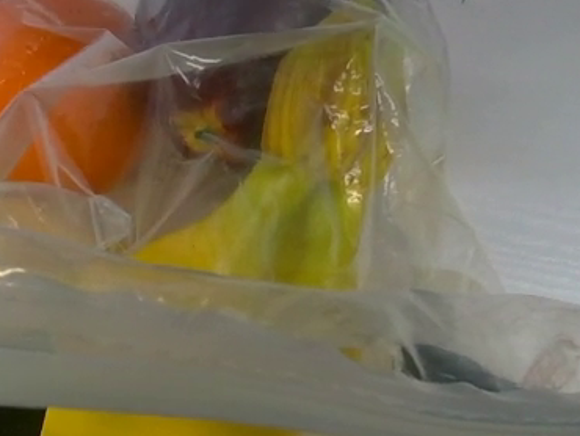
Prompt: To reach the orange seen at x=14, y=33 from the image centre, should the gripper move away from or towards the image's right edge?
Response: away from

Prompt: Dragging the bag seen at x=145, y=182 to the right in the image: toward the centre or away from the centre?
Response: toward the centre

Prompt: Could a small rightward step, from the camera's view, help line the gripper up with the orange seen at x=14, y=33?
Response: no

Prompt: Which way should the bag seen at x=145, y=182 slide to reach the nearer side edge of the photo, left or right?
Response: left

